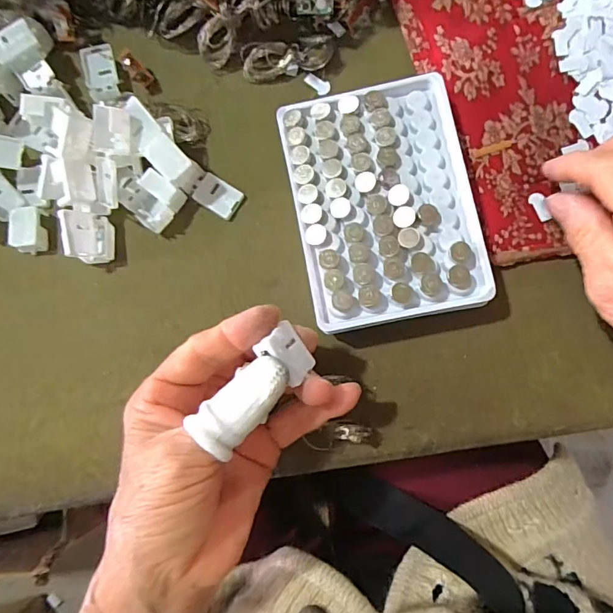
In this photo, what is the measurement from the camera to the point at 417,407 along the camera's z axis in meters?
0.261

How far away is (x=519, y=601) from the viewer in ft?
0.853

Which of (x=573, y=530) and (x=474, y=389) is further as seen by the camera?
(x=573, y=530)

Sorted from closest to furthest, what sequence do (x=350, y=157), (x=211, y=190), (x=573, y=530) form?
(x=350, y=157) → (x=211, y=190) → (x=573, y=530)

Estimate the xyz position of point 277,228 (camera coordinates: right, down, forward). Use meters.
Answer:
(-0.018, -0.048, 0.282)

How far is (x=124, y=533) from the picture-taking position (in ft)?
0.631

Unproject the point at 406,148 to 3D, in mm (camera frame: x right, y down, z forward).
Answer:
(55, -88, 257)

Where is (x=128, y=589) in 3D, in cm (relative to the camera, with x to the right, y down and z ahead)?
(-7.6, 12.0, 19.5)

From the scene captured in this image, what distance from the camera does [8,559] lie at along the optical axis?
2.432 ft

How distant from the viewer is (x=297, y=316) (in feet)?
0.883

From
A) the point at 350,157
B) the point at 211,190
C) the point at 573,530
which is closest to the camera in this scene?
the point at 350,157

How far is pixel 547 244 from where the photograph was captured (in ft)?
0.859

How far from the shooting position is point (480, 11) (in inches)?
11.13

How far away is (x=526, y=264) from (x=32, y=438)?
30.5 cm

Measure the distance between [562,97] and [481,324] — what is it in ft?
0.471

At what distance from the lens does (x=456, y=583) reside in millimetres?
268

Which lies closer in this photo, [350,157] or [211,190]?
[350,157]

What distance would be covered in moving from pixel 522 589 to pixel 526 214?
0.712ft

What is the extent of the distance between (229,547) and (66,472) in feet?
0.400

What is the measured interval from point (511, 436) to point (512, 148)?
6.49 inches

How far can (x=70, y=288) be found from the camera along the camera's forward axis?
0.936 feet

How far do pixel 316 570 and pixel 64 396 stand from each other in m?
0.180
